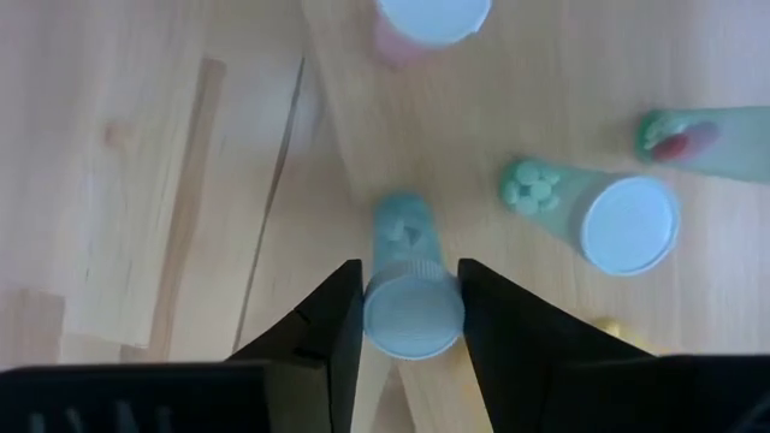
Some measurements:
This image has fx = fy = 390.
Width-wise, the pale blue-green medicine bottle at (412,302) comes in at 2.1 cm.
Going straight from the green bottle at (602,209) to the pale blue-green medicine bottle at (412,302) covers 5.2 cm.
